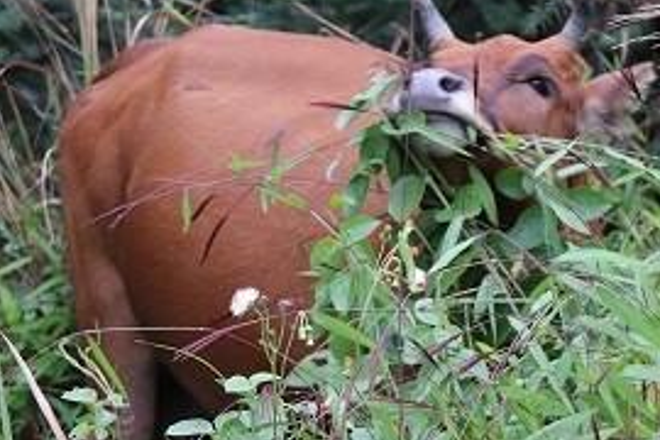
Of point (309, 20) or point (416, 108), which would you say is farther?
point (309, 20)

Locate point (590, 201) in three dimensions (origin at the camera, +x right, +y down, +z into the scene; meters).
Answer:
(0.46, -0.03, 8.35)

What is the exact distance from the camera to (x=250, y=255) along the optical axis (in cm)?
1050

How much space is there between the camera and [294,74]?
1120 cm

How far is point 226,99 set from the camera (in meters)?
11.0

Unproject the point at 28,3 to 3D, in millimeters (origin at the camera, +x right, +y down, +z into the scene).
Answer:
(-804, -576, 12609)

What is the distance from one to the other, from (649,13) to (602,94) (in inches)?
113

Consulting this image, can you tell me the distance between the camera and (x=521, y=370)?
7726 mm

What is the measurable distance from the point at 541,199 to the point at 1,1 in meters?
4.60

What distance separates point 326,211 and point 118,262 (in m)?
1.12

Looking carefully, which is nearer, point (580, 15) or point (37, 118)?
point (580, 15)

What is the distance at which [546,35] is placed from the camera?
13281 millimetres

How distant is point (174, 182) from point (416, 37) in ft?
6.52

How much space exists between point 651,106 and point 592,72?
0.23m

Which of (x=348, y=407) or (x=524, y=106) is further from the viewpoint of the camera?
(x=524, y=106)

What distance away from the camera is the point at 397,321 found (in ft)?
23.7

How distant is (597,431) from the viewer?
705cm

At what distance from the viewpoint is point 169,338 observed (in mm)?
11050

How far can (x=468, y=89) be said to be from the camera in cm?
943

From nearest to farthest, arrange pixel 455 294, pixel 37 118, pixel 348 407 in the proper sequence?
pixel 348 407 → pixel 455 294 → pixel 37 118

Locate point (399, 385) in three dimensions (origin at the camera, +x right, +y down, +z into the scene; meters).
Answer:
(0.11, 0.26, 7.34)

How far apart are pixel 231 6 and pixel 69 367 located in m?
2.69

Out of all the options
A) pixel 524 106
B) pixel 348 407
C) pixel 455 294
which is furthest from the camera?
pixel 524 106
